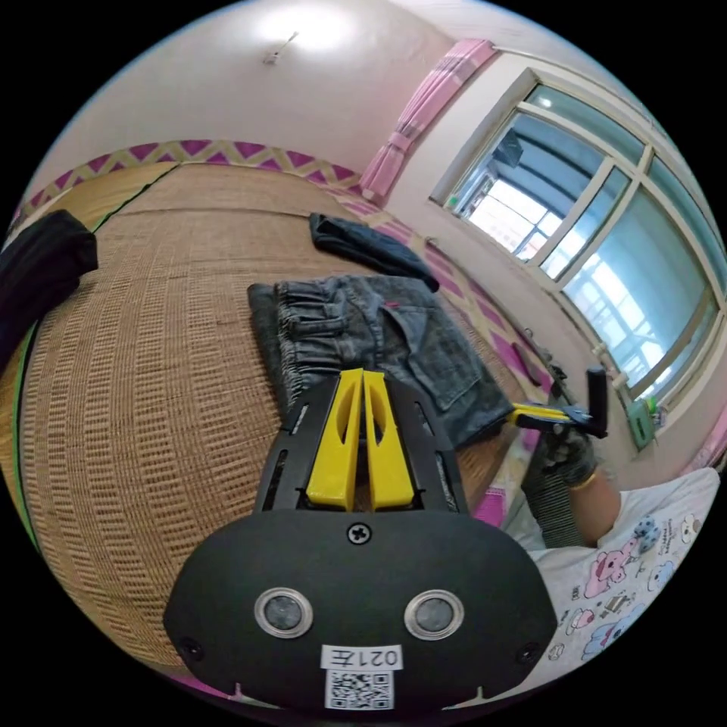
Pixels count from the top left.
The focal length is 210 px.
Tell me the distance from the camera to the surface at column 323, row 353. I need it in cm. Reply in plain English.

About 19.7 cm from the camera.

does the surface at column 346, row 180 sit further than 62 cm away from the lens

Yep.

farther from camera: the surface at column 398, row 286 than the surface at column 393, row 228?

Nope.

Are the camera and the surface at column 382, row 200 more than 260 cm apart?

Nope.

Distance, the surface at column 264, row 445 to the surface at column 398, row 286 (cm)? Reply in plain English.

That's roughly 29.9 cm.

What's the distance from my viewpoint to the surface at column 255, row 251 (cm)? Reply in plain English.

Around 32.5 cm.

